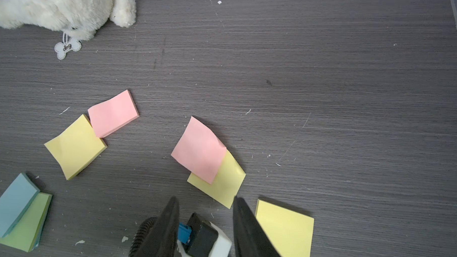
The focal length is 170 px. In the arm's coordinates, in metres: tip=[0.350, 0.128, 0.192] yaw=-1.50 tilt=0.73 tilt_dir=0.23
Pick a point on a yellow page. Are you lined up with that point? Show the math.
Yellow page: pixel (222, 183)
Going straight down, the gripper lands at: (225, 175)
Error right in the image ≈ -0.005 m
Error up in the image ≈ -0.012 m
Image right, in the arm's axes = (cos(yaw), sin(yaw)) = (cos(-1.50), sin(-1.50)) = (0.071, -0.997)
Image up, in the arm's axes = (-sin(yaw), cos(yaw)) = (0.997, 0.071)
Move = error right × image right + error up × image up = -0.005 × (0.071, -0.997) + (-0.012) × (0.997, 0.071) = (-0.012, 0.004) m
New position = tip + move = (0.350, 0.128) + (-0.012, 0.004) = (0.338, 0.132) m
Distance to move = √((-0.012)² + 0.004²) = 0.013 m
Lined up (within 0.02 m)? 0.013 < 0.02, so yes
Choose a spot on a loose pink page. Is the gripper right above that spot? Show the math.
Loose pink page: pixel (198, 149)
Going straight down, the gripper lands at: (225, 175)
Error right in the image ≈ -0.041 m
Error up in the image ≈ 0.035 m
Image right, in the arm's axes = (cos(yaw), sin(yaw)) = (cos(-1.50), sin(-1.50)) = (0.071, -0.997)
Image up, in the arm's axes = (-sin(yaw), cos(yaw)) = (0.997, 0.071)
Move = error right × image right + error up × image up = -0.041 × (0.071, -0.997) + 0.035 × (0.997, 0.071) = (0.032, 0.043) m
New position = tip + move = (0.350, 0.128) + (0.032, 0.043) = (0.382, 0.171) m
Distance to move = √(0.032² + 0.043²) = 0.054 m
Lined up (within 0.02 m)? 0.054 ≥ 0.02, so no
